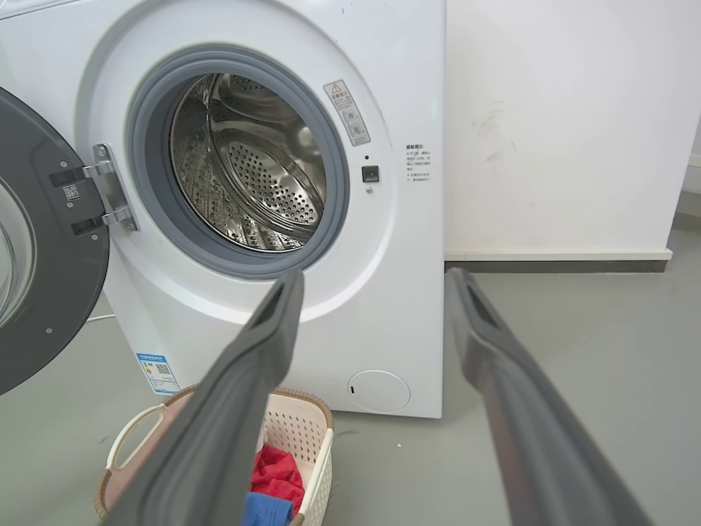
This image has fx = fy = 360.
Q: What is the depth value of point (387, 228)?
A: approx. 20.0 inches
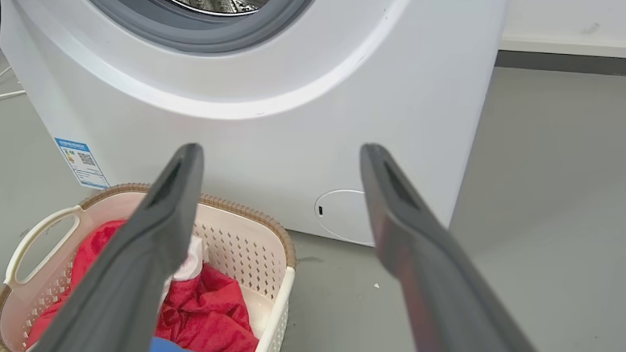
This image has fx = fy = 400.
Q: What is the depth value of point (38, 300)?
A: approx. 17.5 inches
